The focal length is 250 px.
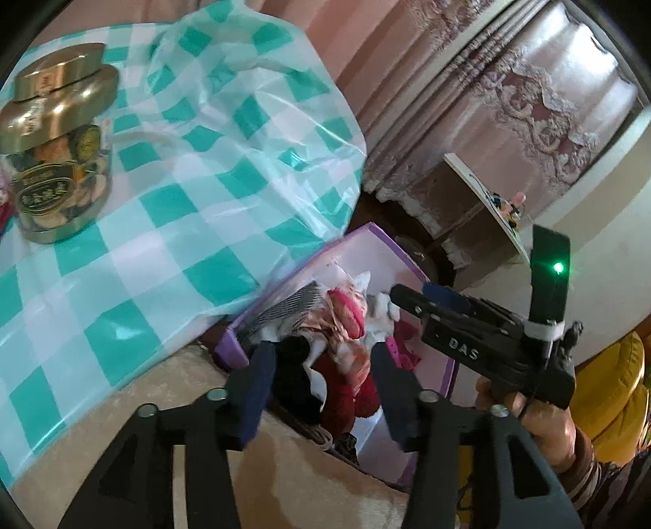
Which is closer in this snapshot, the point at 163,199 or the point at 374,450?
the point at 163,199

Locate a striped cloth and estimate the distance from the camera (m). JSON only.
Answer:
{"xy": [293, 301], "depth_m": 0.262}

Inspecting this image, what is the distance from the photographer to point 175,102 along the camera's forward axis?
31.6 centimetres

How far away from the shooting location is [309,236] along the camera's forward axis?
1.033 ft

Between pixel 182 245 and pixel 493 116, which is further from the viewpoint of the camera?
pixel 493 116

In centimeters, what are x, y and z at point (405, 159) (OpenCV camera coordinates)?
(54.8, -78.6, 145.1)

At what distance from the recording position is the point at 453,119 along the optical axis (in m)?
1.132

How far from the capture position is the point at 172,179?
25.3 cm

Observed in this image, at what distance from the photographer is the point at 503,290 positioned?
112.1cm

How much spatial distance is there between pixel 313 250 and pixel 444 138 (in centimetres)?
148.4

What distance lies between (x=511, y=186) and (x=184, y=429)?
1.844 metres

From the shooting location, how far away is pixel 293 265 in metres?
0.279

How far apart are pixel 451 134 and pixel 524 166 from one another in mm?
532

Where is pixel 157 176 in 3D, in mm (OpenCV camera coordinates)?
(-202, -127, 243)

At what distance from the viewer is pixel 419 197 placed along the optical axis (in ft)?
5.396

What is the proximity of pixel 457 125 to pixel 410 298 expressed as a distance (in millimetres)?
1563

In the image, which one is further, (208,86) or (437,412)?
(208,86)

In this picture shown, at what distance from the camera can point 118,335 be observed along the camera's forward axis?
0.477 feet
